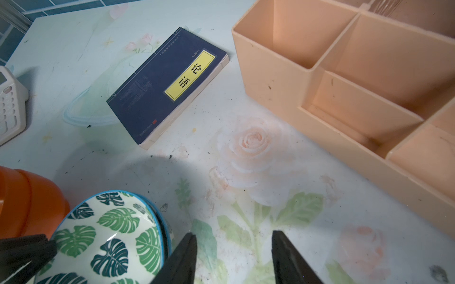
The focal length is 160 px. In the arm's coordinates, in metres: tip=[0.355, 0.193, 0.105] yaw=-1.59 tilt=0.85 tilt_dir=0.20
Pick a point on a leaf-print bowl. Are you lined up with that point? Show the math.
Leaf-print bowl: pixel (111, 237)
Spot straight below the gripper: (249, 225)
Offset right in the image ≈ -0.155 m
Offset up in the image ≈ -0.014 m
Image right, in the arm's axes = (cos(yaw), sin(yaw)) = (cos(-1.59), sin(-1.59)) = (-0.019, -1.000)
Image up, in the arm's axes = (-sin(yaw), cos(yaw)) = (1.000, -0.019)
Move = offset right · image right + offset up · image up = -0.155 · (-0.019, -1.000) + (-0.014) · (1.000, -0.019) = (-0.011, 0.155) m
New position = tip + move = (0.355, 0.193) + (-0.011, 0.155) = (0.344, 0.348) m
Length of the move = √((-0.011)² + 0.155²) = 0.155 m
Lined up (within 0.02 m)? 0.155 ≥ 0.02, so no
